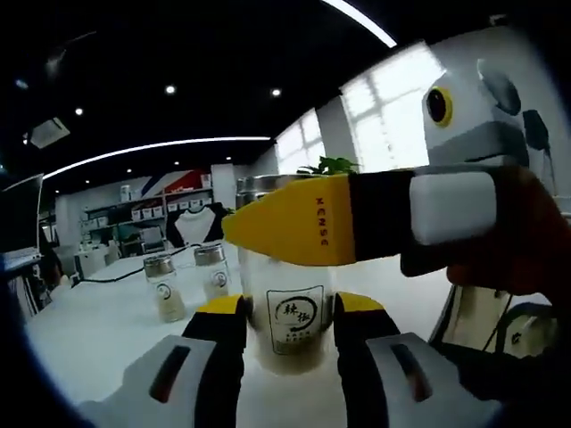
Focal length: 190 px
The distance between the lens and the surface at [177, 237] is 1091mm.
The distance between the lens and the surface at [432, 169] is 44mm.
The distance between the lens and the surface at [166, 179] is 4340mm.
